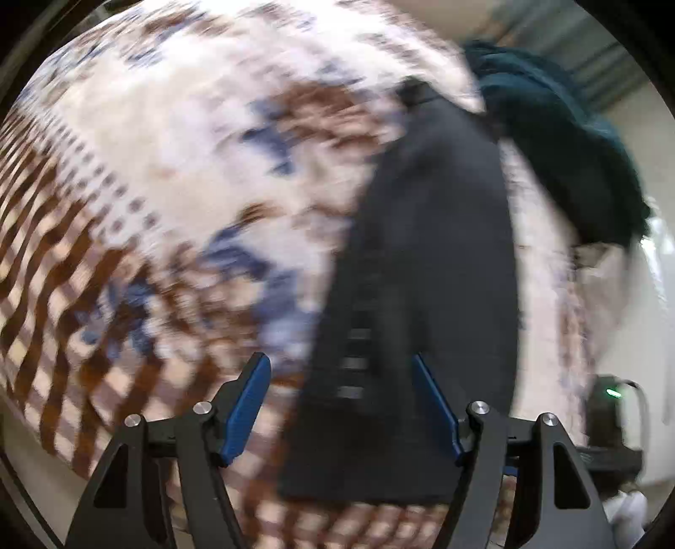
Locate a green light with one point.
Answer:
(612, 393)

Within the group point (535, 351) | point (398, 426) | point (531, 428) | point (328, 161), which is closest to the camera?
point (531, 428)

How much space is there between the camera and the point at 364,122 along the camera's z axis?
0.906 feet

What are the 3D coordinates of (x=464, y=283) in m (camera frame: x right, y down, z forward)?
(0.132, -0.002, 0.252)

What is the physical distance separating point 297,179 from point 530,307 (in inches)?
15.22

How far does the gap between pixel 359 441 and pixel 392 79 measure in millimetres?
551

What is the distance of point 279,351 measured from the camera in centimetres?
16.4

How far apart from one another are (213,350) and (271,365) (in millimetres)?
40

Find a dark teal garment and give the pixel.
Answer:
(561, 139)

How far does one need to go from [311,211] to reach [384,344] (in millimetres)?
120

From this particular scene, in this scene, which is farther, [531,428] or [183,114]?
[183,114]

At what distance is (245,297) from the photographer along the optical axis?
0.163 metres

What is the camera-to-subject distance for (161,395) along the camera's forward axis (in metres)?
0.121

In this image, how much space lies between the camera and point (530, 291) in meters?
0.344

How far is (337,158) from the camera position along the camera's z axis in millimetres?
234

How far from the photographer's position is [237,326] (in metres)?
0.156

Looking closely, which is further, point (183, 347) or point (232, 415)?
point (183, 347)

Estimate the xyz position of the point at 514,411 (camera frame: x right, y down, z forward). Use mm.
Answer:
(233, 168, 256)

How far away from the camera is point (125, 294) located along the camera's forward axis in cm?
12.5
